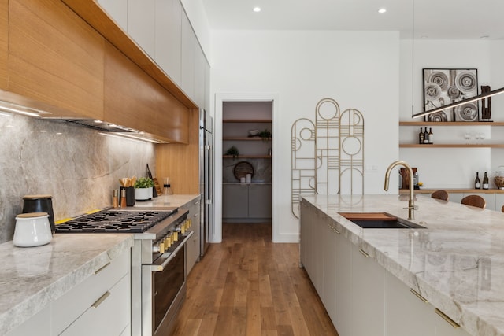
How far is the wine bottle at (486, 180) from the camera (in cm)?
532.8
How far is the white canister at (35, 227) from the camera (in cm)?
138.2
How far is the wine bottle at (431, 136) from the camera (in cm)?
532.6
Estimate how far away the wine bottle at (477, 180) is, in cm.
534.8
